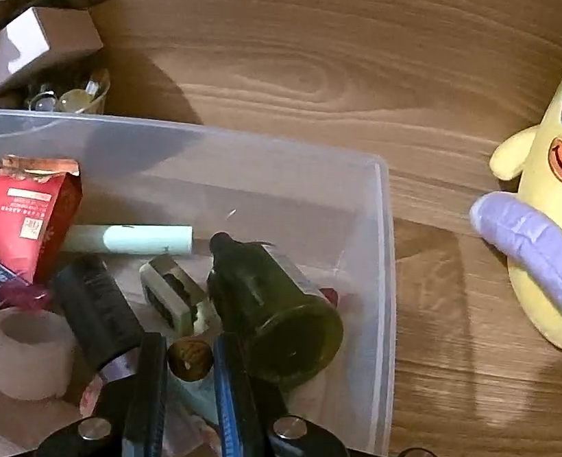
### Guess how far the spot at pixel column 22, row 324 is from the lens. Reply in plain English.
0.148 meters.

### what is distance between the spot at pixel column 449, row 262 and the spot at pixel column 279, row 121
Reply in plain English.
Best guess: 0.155 meters.

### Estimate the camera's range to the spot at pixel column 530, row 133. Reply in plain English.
It's 0.253 meters away.

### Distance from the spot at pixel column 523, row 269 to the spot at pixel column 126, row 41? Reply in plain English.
Looks like 0.297 meters.

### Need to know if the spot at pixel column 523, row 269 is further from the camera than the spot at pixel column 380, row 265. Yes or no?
Yes.

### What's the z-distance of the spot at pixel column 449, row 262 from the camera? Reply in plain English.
Looks like 0.253 meters.

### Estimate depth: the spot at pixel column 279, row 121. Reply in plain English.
Approximately 0.306 meters.

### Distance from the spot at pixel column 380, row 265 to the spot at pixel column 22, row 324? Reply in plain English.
Best guess: 0.143 meters.

